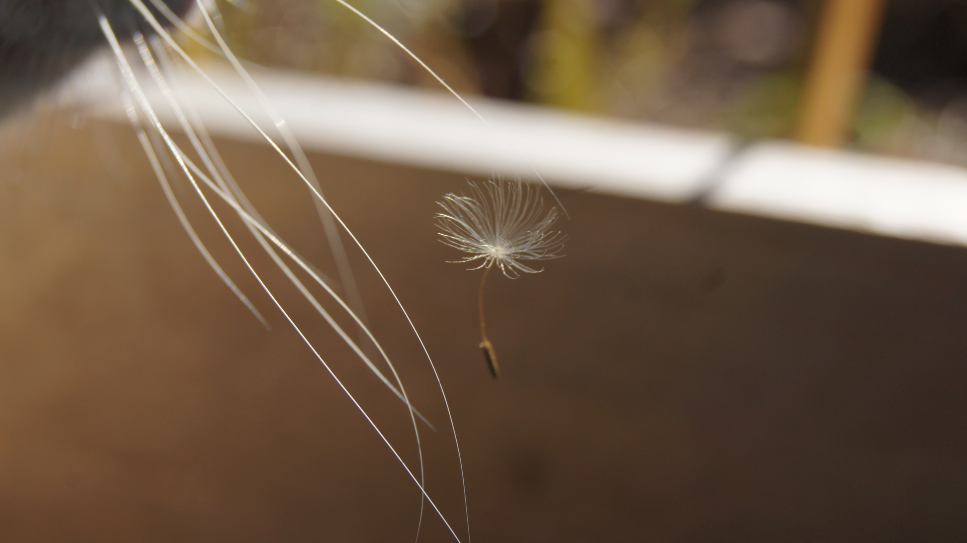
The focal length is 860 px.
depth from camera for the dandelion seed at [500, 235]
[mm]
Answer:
That's 65 millimetres.
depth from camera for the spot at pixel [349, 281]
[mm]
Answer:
That's 87 millimetres.
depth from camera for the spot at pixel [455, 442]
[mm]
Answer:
That's 87 millimetres.
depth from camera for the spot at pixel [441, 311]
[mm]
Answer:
That's 87 millimetres.
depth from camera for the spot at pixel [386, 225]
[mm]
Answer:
That's 87 millimetres.
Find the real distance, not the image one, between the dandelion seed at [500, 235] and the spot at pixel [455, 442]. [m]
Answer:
approx 0.03 metres
